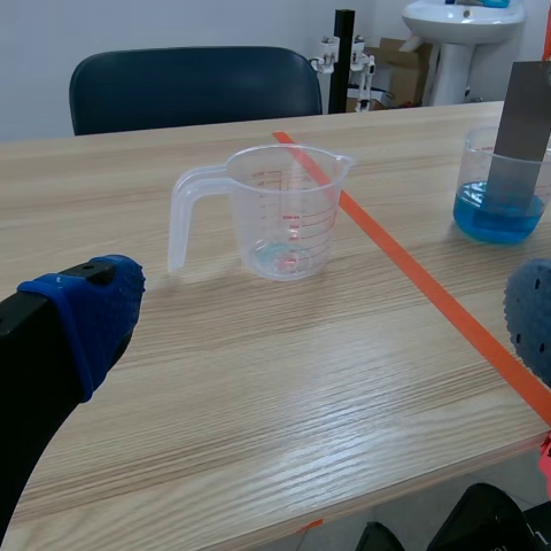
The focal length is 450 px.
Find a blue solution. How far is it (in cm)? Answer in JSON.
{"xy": [488, 220], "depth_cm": 40.4}
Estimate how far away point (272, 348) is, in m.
0.30
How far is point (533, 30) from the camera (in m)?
2.31
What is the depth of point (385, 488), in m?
0.23
